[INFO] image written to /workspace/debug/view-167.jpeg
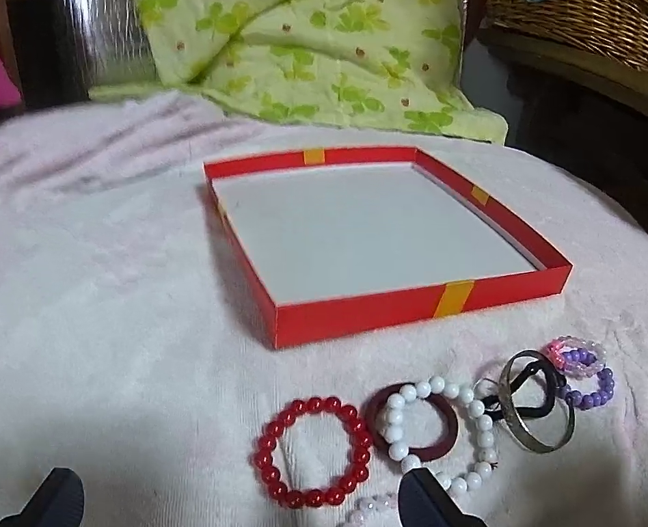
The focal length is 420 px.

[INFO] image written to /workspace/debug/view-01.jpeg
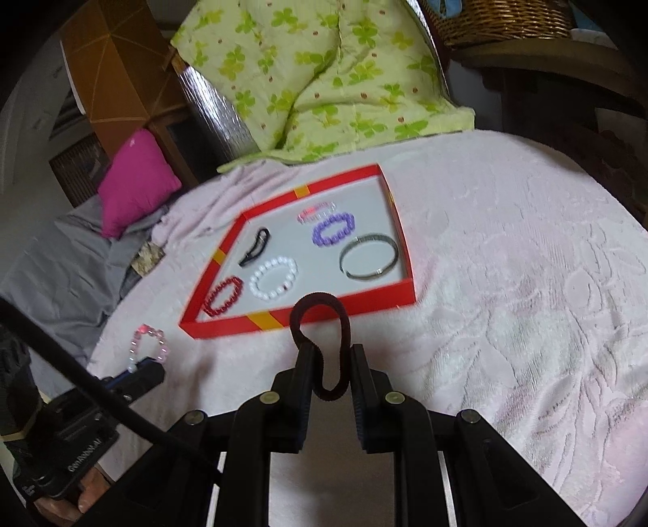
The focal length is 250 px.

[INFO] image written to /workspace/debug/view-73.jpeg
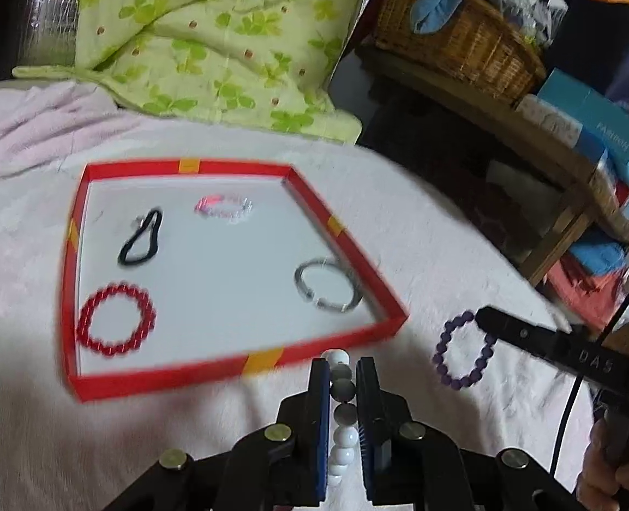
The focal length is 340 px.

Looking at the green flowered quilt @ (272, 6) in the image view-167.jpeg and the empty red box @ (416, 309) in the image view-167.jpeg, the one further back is the green flowered quilt.
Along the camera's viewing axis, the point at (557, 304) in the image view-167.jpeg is 31 centimetres out.
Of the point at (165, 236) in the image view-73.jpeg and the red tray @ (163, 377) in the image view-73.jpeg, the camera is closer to the red tray @ (163, 377) in the image view-73.jpeg.
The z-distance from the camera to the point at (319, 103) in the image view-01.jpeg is 67 centimetres.
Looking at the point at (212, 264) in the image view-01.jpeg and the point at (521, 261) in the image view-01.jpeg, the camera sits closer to the point at (521, 261) in the image view-01.jpeg.
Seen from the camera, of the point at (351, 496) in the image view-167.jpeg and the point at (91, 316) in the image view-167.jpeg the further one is the point at (91, 316) in the image view-167.jpeg.
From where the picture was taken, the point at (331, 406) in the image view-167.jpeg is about 21 centimetres away.
